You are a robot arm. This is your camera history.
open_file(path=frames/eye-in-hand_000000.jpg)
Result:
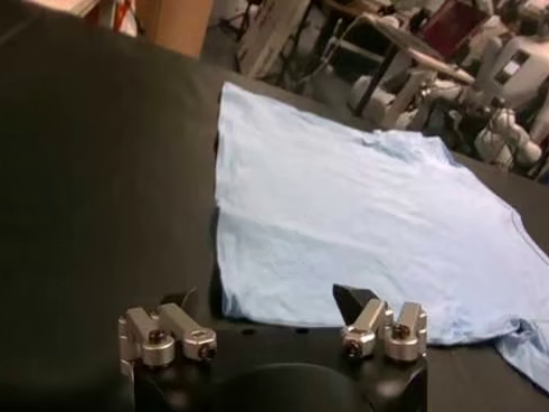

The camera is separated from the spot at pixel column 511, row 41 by 1929 mm.
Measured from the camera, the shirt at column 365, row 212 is 496 mm away.
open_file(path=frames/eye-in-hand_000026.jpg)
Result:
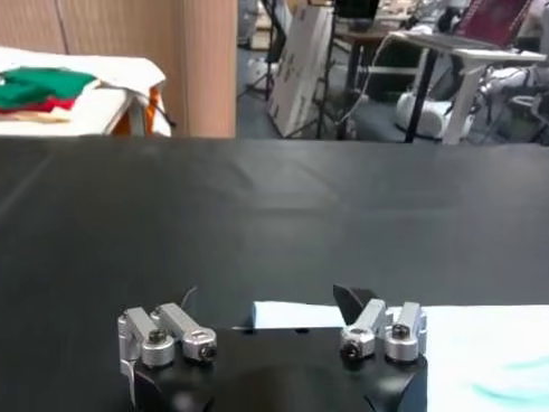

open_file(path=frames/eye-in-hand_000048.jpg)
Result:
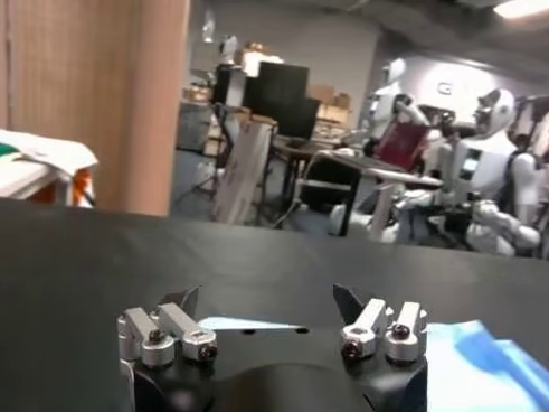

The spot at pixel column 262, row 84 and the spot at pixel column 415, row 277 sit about 1912 mm from each other.
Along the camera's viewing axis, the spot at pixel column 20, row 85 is 1424 mm out.
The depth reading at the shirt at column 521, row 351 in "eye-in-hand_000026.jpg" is 259 mm.
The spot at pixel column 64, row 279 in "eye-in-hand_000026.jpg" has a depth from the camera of 288 mm.
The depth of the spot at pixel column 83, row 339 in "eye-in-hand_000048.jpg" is 285 mm.
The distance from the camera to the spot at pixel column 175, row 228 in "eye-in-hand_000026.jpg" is 356 mm.
